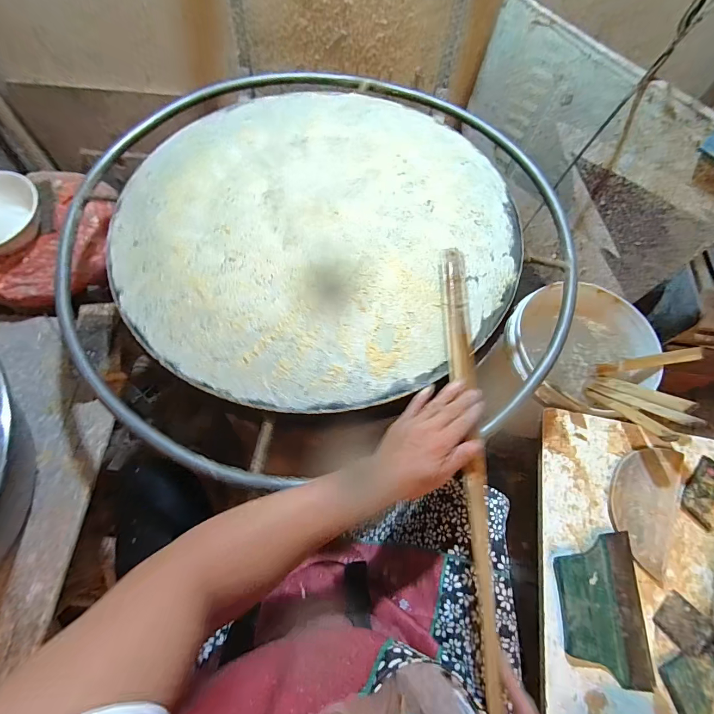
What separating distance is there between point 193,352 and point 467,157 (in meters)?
0.57

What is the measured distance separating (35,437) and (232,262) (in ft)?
1.52

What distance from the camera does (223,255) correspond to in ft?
1.81

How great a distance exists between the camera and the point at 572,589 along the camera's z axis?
53.0 centimetres

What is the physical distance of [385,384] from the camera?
0.48 metres

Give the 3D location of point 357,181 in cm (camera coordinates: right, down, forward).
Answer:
(0.1, -29.8, 62.4)

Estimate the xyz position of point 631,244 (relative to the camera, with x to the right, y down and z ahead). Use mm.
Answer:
(578, -238, 776)

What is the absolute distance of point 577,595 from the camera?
1.730 feet

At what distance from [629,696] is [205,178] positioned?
3.253 ft

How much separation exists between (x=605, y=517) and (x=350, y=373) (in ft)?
1.58

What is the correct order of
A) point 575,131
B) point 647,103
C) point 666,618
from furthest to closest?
point 575,131 > point 647,103 > point 666,618

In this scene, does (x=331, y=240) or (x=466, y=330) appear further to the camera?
(x=331, y=240)

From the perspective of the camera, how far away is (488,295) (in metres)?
0.54

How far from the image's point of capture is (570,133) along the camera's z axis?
76.5 cm

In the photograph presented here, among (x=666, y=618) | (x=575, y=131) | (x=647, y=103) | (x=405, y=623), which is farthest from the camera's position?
(x=575, y=131)

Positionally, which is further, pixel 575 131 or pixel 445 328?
pixel 575 131

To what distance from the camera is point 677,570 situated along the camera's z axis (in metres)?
0.56

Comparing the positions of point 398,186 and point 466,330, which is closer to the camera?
point 466,330

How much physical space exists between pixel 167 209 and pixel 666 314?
1215mm

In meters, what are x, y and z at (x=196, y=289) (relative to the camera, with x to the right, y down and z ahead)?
(-0.230, -0.096, 0.527)

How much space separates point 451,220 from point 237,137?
1.352ft

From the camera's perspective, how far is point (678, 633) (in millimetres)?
528

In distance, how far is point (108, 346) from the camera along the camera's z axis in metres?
0.66
